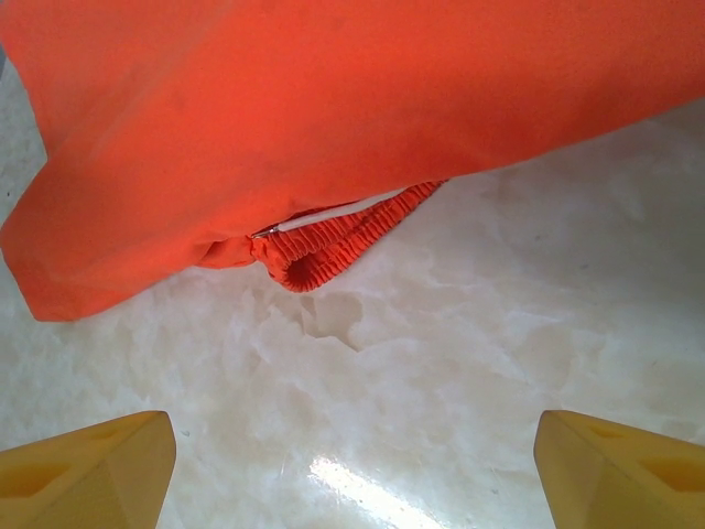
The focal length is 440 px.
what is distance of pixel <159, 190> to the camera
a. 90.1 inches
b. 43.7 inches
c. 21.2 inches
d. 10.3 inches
d. 10.3 inches
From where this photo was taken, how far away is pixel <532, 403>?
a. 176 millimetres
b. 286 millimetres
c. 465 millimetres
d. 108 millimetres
a. 176 millimetres
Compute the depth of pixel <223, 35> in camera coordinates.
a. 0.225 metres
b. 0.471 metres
a. 0.225 metres
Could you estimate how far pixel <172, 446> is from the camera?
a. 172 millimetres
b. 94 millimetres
b. 94 millimetres
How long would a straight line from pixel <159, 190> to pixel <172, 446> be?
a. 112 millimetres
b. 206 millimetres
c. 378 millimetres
b. 206 millimetres
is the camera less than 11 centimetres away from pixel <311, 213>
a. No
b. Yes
a. No
